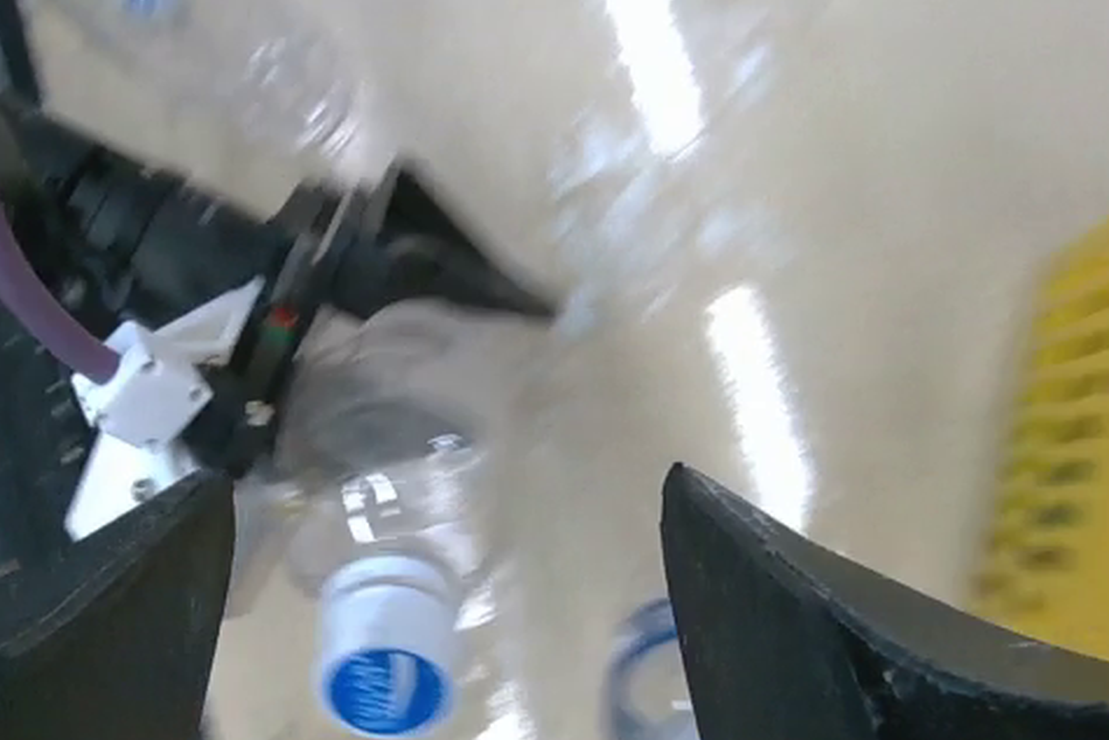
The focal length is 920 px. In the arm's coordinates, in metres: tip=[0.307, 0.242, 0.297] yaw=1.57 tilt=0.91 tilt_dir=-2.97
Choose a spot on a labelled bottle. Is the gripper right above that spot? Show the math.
Labelled bottle: pixel (395, 435)
Spot straight below the gripper: (583, 427)
Error right in the image ≈ -0.028 m
Error up in the image ≈ 0.006 m
Image right, in the arm's axes = (cos(yaw), sin(yaw)) = (cos(1.57), sin(1.57)) = (0.001, 1.000)
Image up, in the arm's axes = (-sin(yaw), cos(yaw)) = (-1.000, 0.001)
Move = error right · image right + error up · image up = -0.028 · (0.001, 1.000) + 0.006 · (-1.000, 0.001) = (-0.006, -0.028) m
New position = tip + move = (0.307, 0.242) + (-0.006, -0.028) = (0.301, 0.214) m
Distance to move = √((-0.006)² + (-0.028)²) = 0.029 m
Lined up (within 0.02 m)? 0.029 ≥ 0.02, so no
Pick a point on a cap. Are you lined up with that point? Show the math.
Cap: pixel (384, 673)
Spot straight below the gripper: (583, 427)
Error right in the image ≈ -0.020 m
Error up in the image ≈ -0.041 m
Image right, in the arm's axes = (cos(yaw), sin(yaw)) = (cos(1.57), sin(1.57)) = (0.001, 1.000)
Image up, in the arm's axes = (-sin(yaw), cos(yaw)) = (-1.000, 0.001)
Move = error right · image right + error up · image up = -0.020 · (0.001, 1.000) + (-0.041) · (-1.000, 0.001) = (0.041, -0.020) m
New position = tip + move = (0.307, 0.242) + (0.041, -0.020) = (0.348, 0.222) m
Distance to move = √(0.041² + (-0.020)²) = 0.046 m
Lined up (within 0.02 m)? 0.046 ≥ 0.02, so no
